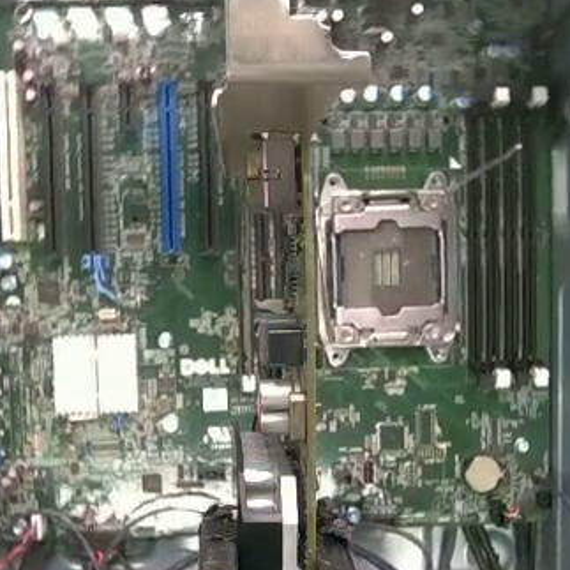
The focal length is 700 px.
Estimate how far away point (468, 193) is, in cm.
37.6
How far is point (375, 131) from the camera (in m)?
0.37
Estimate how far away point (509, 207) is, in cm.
37.5
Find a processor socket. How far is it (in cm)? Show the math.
Position in the image: (387, 240)
Opposite edges: (386, 191), (390, 347)
Span in the image = sqrt((390 - 386)^2 + (347 - 191)^2) = 156 px
True span: about 8.3 cm
Depth = focal length * true span / span in the image = 700 * 8.3 / 156 = 37.2 cm
